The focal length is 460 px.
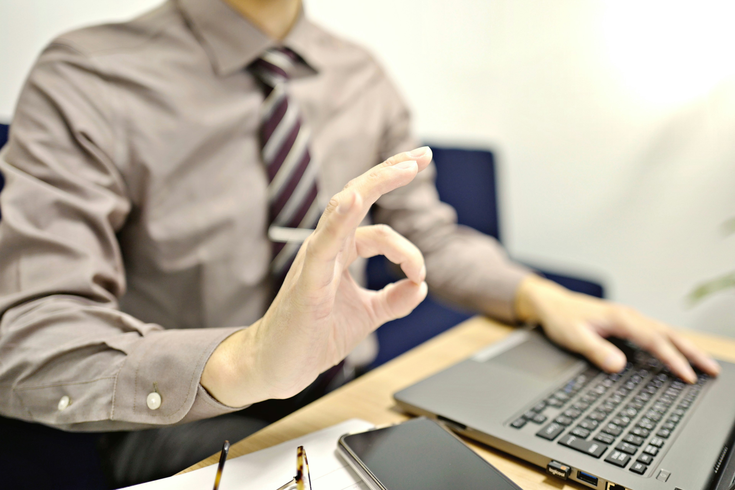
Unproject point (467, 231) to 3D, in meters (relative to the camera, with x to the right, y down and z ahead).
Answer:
(0.21, -0.03, 1.00)

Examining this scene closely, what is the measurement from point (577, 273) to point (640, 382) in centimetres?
60

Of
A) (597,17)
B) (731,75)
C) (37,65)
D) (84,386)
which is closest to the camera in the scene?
(84,386)

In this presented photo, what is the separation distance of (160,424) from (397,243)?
293 mm

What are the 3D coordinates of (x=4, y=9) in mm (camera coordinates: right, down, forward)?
(-588, -381, 752)

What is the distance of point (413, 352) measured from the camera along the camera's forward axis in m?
0.73

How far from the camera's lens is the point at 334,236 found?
33 cm

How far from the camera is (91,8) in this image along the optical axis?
879 millimetres

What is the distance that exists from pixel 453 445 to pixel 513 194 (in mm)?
1161

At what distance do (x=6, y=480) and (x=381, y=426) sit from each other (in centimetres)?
41

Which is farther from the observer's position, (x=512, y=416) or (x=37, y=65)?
(x=37, y=65)

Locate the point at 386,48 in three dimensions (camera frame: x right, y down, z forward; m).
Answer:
(0.06, -0.63, 1.48)

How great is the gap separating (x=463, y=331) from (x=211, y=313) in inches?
16.8

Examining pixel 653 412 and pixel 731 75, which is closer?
pixel 653 412

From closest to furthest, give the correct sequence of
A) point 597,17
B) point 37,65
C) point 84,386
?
point 84,386
point 37,65
point 597,17

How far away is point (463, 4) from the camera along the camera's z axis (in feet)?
4.34

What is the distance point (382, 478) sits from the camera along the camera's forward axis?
384 mm

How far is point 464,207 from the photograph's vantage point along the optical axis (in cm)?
150

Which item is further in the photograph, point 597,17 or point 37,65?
point 597,17

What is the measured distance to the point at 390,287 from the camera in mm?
477

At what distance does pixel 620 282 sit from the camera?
46.3 inches

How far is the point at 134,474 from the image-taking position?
45cm

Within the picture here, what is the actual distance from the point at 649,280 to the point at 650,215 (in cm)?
16
